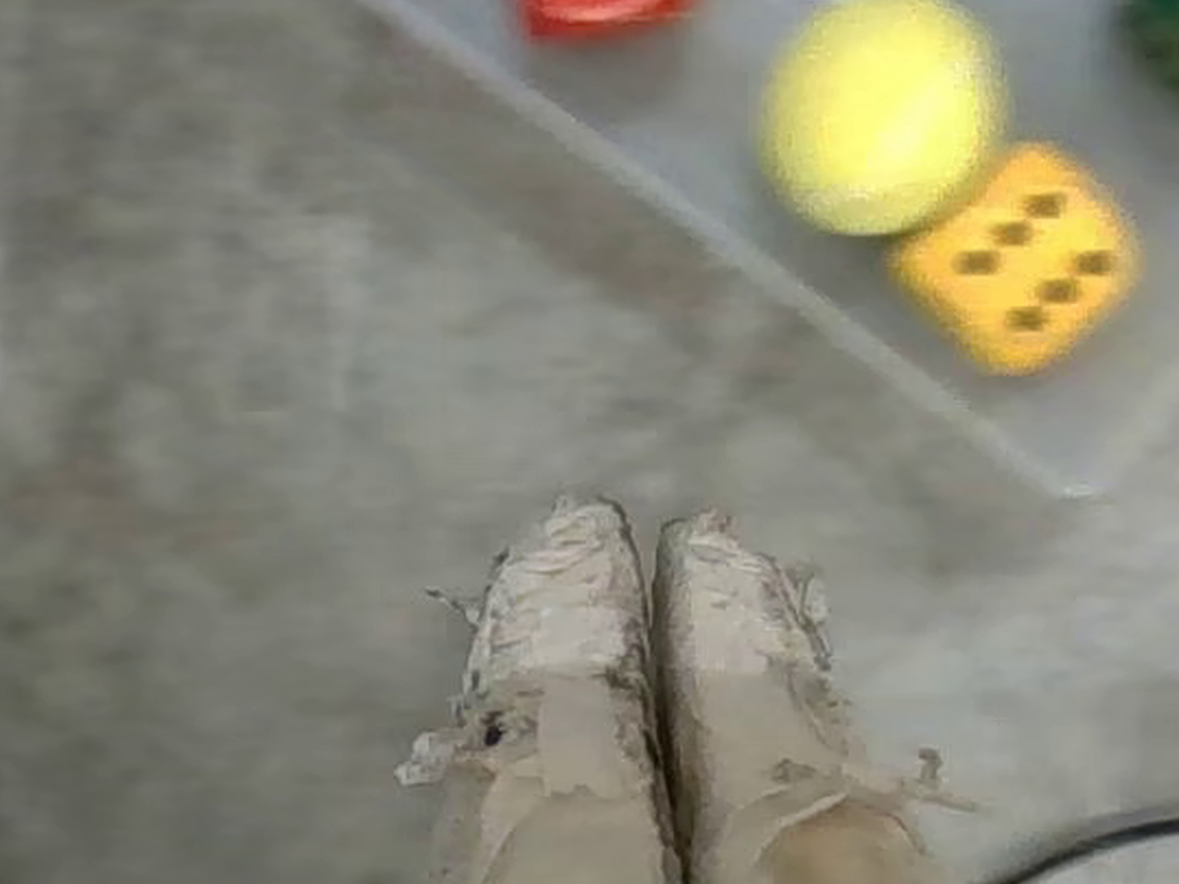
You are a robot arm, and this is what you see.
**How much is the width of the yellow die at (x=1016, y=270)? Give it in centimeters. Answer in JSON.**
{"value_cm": 5.4}

